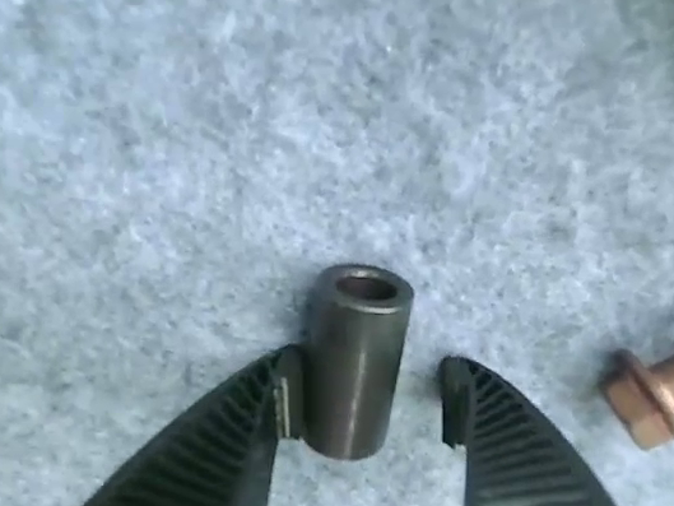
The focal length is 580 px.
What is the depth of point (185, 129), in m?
0.123
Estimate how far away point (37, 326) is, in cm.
14.2
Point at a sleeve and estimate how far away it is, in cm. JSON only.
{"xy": [358, 328], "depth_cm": 11.1}
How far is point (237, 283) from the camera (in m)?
0.136
